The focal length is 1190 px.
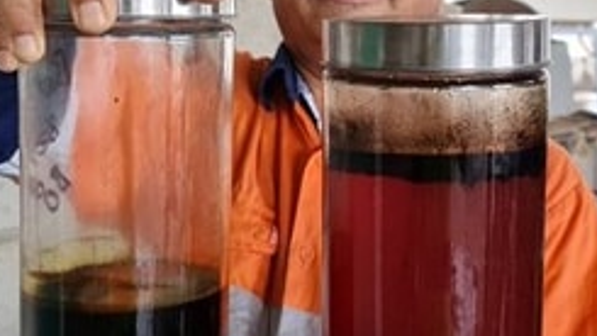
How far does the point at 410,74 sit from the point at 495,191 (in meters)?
0.08

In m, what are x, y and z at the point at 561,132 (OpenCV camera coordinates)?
(0.67, -0.09, 3.02)

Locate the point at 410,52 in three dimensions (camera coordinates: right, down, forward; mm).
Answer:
(50, -52, 534)

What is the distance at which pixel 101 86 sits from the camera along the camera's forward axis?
645 mm

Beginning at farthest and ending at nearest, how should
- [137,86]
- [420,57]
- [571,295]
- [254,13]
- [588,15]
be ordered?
[588,15] > [254,13] > [571,295] > [137,86] > [420,57]

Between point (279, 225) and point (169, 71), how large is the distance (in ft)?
1.32

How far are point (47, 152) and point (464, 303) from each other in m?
0.25

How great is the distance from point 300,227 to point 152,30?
1.30 feet

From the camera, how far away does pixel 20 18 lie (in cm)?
60

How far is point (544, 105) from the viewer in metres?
0.59

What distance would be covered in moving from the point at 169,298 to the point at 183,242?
3 centimetres

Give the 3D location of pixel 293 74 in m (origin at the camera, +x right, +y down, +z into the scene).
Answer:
(0.00, -0.09, 1.09)

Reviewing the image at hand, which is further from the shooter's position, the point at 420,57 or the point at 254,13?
the point at 254,13

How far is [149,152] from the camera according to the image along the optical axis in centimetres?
64

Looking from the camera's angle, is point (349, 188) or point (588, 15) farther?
point (588, 15)

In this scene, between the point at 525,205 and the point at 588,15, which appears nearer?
the point at 525,205

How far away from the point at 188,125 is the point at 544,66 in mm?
194

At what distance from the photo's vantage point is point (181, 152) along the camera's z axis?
645 millimetres

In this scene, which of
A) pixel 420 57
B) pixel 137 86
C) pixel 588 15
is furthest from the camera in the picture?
pixel 588 15

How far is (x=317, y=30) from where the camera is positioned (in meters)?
1.13

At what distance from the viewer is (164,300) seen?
62cm

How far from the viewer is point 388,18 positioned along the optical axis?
0.55m

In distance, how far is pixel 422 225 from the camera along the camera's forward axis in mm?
568
